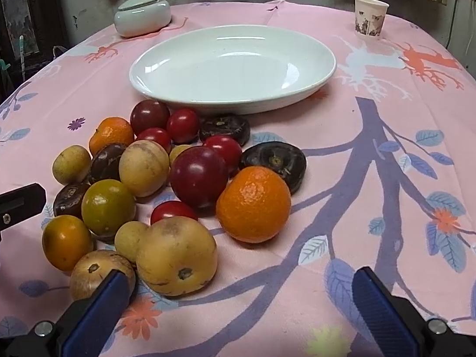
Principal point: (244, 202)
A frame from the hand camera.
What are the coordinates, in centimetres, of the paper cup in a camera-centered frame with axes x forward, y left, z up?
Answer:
(38.3, -24.7, 34.9)
